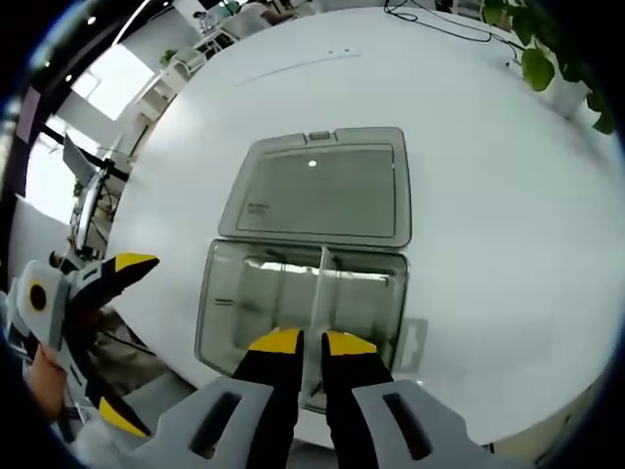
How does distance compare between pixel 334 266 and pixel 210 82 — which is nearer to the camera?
pixel 334 266

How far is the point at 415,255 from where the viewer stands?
15.5cm

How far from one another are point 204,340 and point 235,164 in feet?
0.726

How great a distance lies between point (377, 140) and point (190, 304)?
27.9 cm

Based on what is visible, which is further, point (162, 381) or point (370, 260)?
point (162, 381)

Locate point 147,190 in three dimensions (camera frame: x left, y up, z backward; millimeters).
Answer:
(387, 115, -360)

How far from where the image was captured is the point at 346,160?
0.173m

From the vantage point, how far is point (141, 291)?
27.2 cm

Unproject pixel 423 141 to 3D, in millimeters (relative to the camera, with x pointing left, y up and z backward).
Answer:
(-116, 103, -178)

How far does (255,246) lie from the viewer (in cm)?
16.9

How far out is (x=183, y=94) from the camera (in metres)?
0.540

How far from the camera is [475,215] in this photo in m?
0.143

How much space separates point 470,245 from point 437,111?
0.166 m

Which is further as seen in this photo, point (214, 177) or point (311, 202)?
point (214, 177)

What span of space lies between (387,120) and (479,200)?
13.5cm

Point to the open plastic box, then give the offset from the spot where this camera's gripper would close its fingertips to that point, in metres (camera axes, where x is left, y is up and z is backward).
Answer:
(223,294), offset (0.089, 0.009, -0.052)

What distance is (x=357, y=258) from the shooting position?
0.475 feet

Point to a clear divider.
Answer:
(321,283)

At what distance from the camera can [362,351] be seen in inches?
3.27
